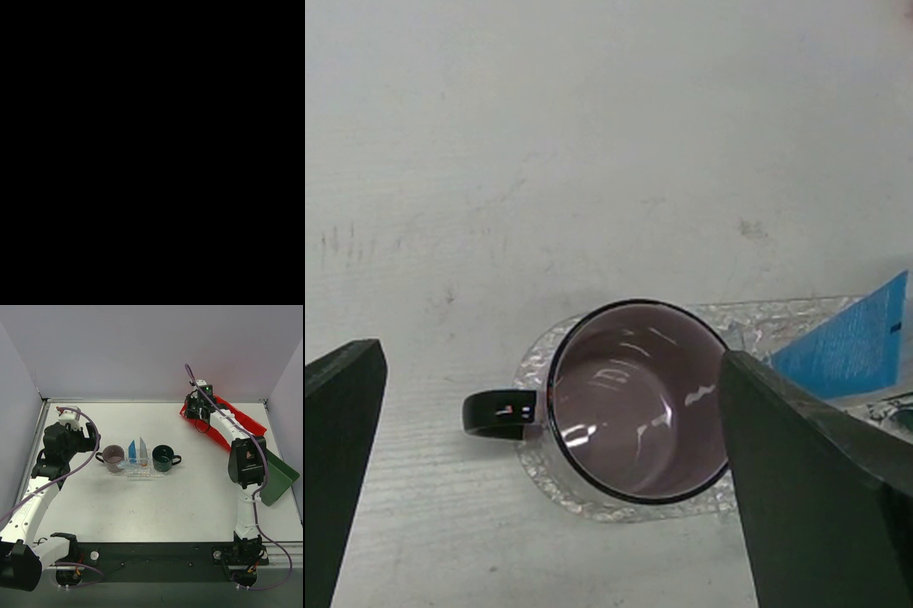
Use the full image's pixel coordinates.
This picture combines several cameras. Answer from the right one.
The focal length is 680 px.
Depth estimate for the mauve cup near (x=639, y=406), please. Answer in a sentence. The depth of the mauve cup near (x=639, y=406) is 14.7 inches.
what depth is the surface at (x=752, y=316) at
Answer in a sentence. Along the camera's viewing axis, the surface at (x=752, y=316) is 16.4 inches out.
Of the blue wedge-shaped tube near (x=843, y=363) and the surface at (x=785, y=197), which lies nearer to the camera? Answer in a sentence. Measured from the camera, the closer of the blue wedge-shaped tube near (x=843, y=363) and the surface at (x=785, y=197) is the blue wedge-shaped tube near (x=843, y=363).
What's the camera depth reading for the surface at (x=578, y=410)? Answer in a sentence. Seen from the camera, the surface at (x=578, y=410) lies at a depth of 14.3 inches.
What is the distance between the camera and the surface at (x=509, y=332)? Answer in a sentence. The surface at (x=509, y=332) appears at a camera distance of 15.0 inches.
